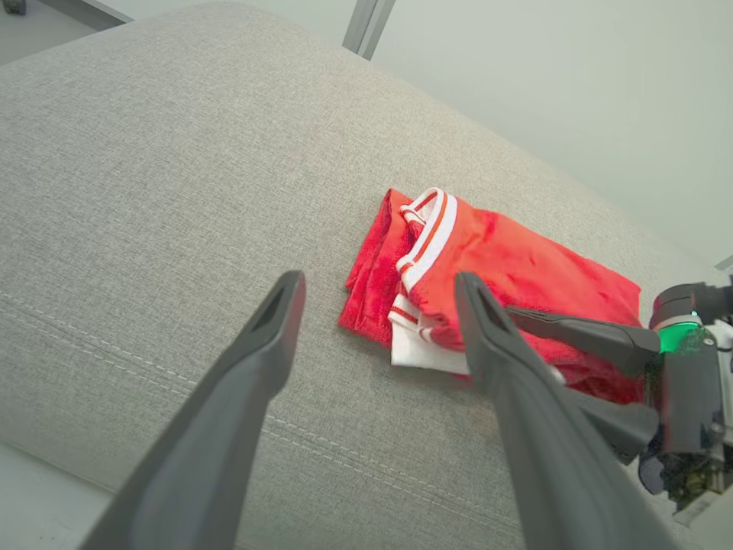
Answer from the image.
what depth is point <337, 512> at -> Somewhere near 21.1 cm.
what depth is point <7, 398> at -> Somewhere near 19.6 cm.
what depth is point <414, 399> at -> Somewhere near 22.8 cm.
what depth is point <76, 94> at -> Somewhere near 25.4 cm.
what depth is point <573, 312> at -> Somewhere near 23.0 cm.
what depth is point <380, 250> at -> Somewhere near 23.6 cm.
